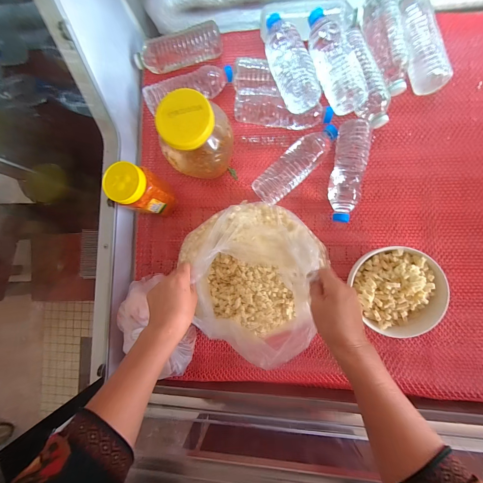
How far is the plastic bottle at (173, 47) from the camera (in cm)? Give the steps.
Endpoints: (135, 63), (221, 37)
Physical size ≈ 20.5 cm
Size in pixels = √((221 − 135)² + (63 − 37)²) = 90 px
Focal length ≈ 230 px
Depth = focal length × physical size / size in pixels = 230 × 20.5 / 90 = 52.4 cm
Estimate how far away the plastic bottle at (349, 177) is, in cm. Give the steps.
Endpoints: (357, 118), (339, 222)
Physical size ≈ 21.7 cm
Size in pixels = √((357 − 339)² + (222 − 118)²) = 106 px
Depth = focal length × physical size / size in pixels = 230 × 21.7 / 106 = 47.1 cm
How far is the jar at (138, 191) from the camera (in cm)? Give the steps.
Endpoints: (102, 177), (174, 203)
Physical size ≈ 15.1 cm
Size in pixels = √((174 − 102)² + (203 − 177)²) = 77 px
Depth = focal length × physical size / size in pixels = 230 × 15.1 / 77 = 45.1 cm
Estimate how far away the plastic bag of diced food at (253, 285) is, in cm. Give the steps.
Endpoints: (257, 202), (258, 367)
Physical size ≈ 31.2 cm
Size in pixels = √((258 − 257)² + (367 − 202)²) = 165 px
Depth = focal length × physical size / size in pixels = 230 × 31.2 / 165 = 43.5 cm
